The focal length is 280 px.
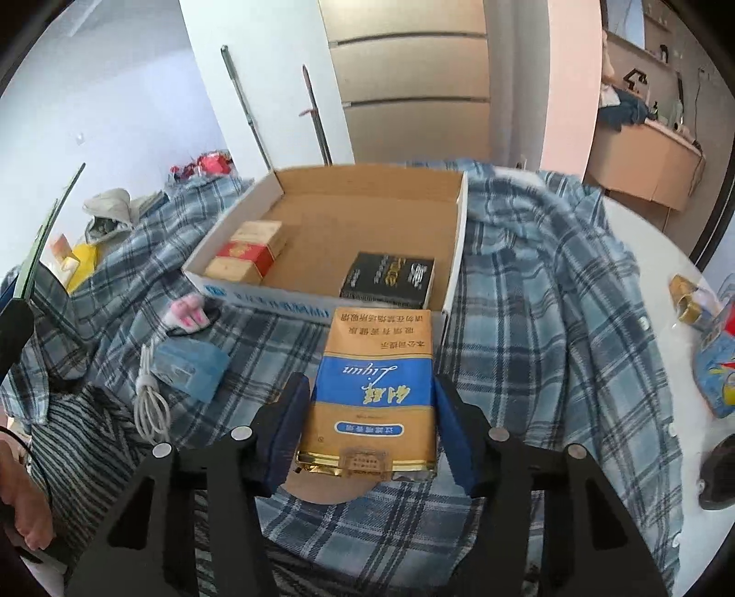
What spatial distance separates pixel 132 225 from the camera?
1.150ft

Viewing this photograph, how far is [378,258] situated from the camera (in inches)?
8.77

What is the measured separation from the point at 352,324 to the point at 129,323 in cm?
29.4

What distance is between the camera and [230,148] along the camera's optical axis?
148.1cm

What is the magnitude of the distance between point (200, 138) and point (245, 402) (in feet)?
11.39

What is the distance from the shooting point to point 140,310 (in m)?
0.24

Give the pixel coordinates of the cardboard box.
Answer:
(452, 257)

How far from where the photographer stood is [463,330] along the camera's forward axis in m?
0.20

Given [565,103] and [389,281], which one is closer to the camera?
[389,281]

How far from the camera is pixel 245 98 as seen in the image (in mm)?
1195

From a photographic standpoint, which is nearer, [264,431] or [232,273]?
[264,431]

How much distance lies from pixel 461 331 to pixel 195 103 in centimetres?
359.4

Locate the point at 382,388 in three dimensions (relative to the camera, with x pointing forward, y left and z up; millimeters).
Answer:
(115, -7, -34)

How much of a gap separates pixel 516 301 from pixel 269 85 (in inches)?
65.53

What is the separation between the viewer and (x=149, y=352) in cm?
20.5

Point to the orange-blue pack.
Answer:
(374,380)

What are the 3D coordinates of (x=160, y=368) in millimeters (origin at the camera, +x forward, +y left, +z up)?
(184, 170, -51)

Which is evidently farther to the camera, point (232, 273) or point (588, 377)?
point (232, 273)

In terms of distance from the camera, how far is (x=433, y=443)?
9.6cm
